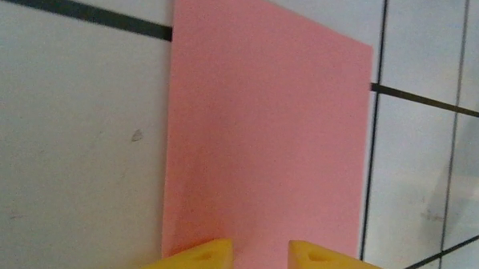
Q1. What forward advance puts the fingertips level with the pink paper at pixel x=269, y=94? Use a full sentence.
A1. Only counting the approach direction, the pink paper at pixel x=269, y=94 is forward of the fingertip plane by 3.5cm.

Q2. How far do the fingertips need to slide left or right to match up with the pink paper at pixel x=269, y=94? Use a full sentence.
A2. To be in line with the pink paper at pixel x=269, y=94, the fingertips should slide 0.3cm to the right.

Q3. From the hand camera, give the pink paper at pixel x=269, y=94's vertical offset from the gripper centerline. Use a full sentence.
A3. For the arm to point straight at the pink paper at pixel x=269, y=94, its up/down shift in the gripper's own frame is 3.8cm up.

